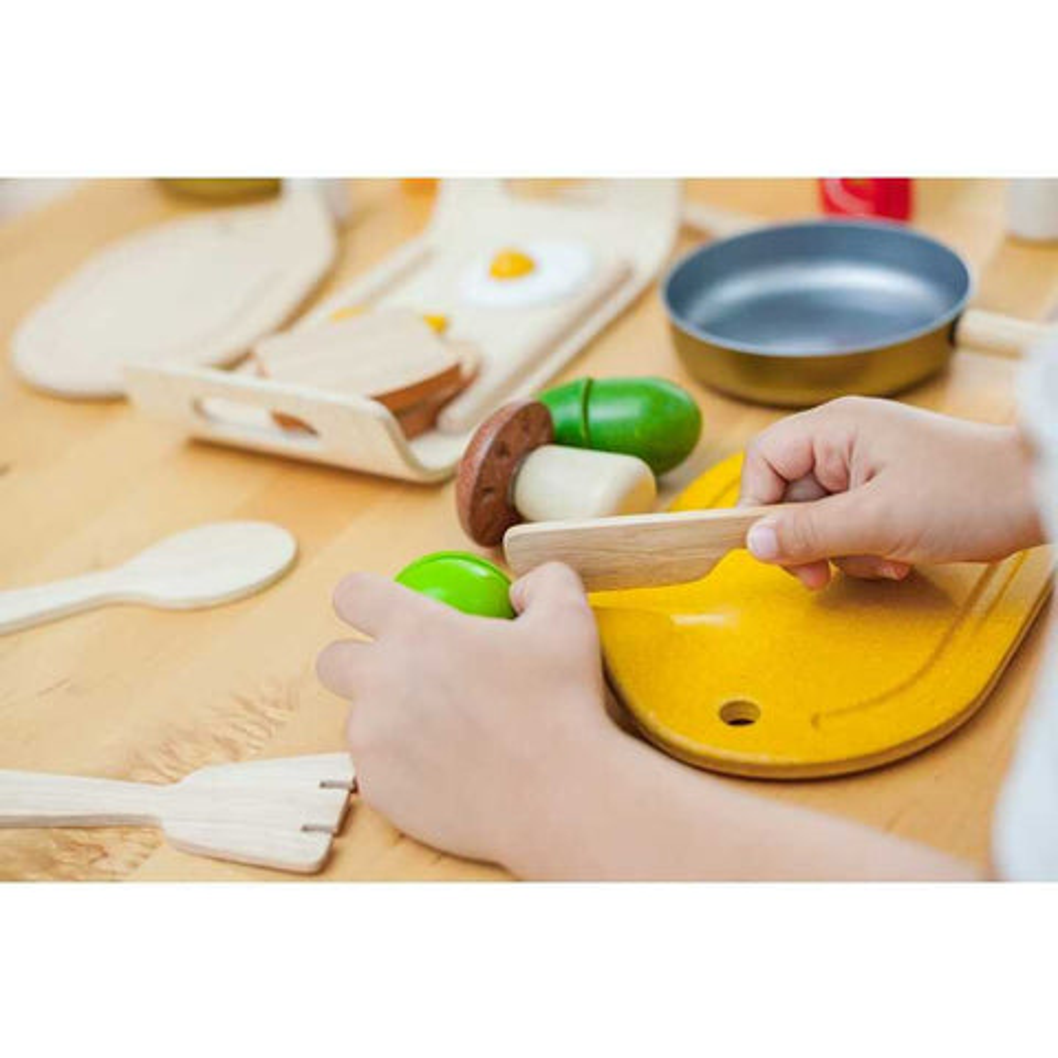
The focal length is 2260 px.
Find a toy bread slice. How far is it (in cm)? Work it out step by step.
Position in the image: (364, 358)
Opposite edges: (256, 353), (459, 364)
Size in the image = √((459 - 256)² + (364 - 353)²) = 203 px
True size ≈ 8.4 cm
Distance = focal length · true size / size in the image = 2260 · 8.4 / 203 = 93.5 cm
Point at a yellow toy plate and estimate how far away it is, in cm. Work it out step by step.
Position in the image: (812, 655)
Opposite edges: (609, 668), (1023, 633)
Size in the image = √((1023 - 609)² + (668 - 633)²) = 415 px
True size ≈ 14.2 cm
Distance = focal length · true size / size in the image = 2260 · 14.2 / 415 = 77.3 cm
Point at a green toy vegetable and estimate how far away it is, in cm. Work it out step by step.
Position in the image: (627, 417)
Opposite edges: (541, 400), (699, 430)
Size in the image = √((699 - 541)² + (430 - 400)²) = 161 px
True size ≈ 6.2 cm
Distance = focal length · true size / size in the image = 2260 · 6.2 / 161 = 87.0 cm
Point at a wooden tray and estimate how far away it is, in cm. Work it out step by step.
Position in the image: (430, 287)
Opposite edges: (197, 437), (677, 208)
Size in the image = √((677 - 197)² + (437 - 208)²) = 532 px
True size ≈ 23.7 cm
Distance = focal length · true size / size in the image = 2260 · 23.7 / 532 = 100.7 cm
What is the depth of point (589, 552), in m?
0.79
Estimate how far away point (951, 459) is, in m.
0.77
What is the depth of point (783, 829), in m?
0.70
